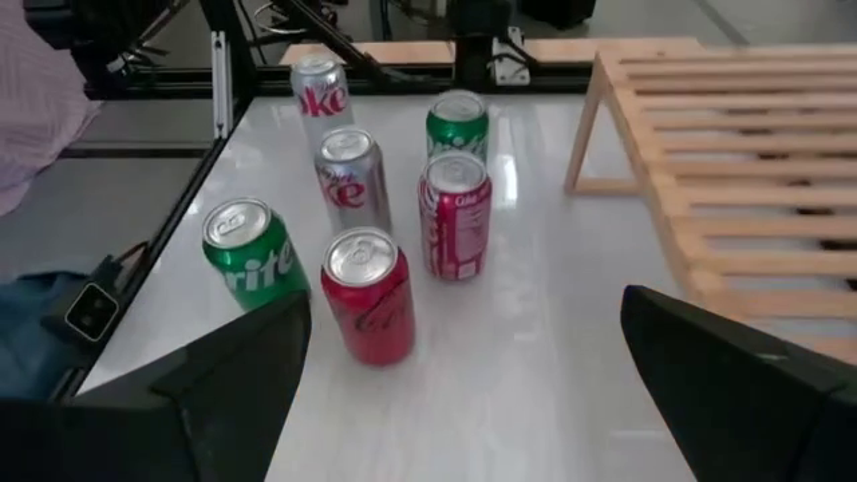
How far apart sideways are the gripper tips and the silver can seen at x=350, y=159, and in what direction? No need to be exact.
8 centimeters to the left.
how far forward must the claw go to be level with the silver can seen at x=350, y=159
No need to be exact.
30 centimeters.
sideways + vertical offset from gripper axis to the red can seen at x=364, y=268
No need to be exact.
5 centimeters to the left / 7 centimeters down.
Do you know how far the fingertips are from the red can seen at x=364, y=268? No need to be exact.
21 centimeters.
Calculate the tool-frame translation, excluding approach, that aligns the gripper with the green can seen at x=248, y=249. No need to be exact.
15 centimeters to the left / 7 centimeters down.
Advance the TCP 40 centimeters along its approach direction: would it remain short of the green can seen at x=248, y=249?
No.
